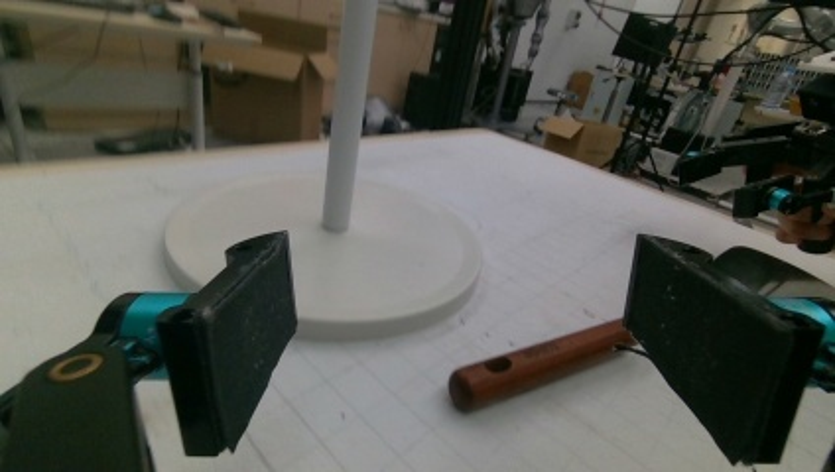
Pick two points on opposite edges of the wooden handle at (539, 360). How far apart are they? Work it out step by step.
True span ≈ 1.8 cm
Edge pixels: (535, 347), (546, 382)
Apparent span = √((546 − 535)² + (382 − 347)²) = 37 px
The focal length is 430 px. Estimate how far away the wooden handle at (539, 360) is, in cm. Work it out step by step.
Distance = focal length × true span ÷ apparent span = 430 × 1.8 ÷ 37 = 20.9 cm
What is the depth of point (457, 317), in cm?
25.3
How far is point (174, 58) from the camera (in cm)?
196.2
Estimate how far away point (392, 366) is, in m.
0.21
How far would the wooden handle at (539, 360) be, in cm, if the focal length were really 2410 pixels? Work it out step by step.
Distance = focal length × true span ÷ apparent span = 2410 × 1.8 ÷ 37 = 117.2 cm
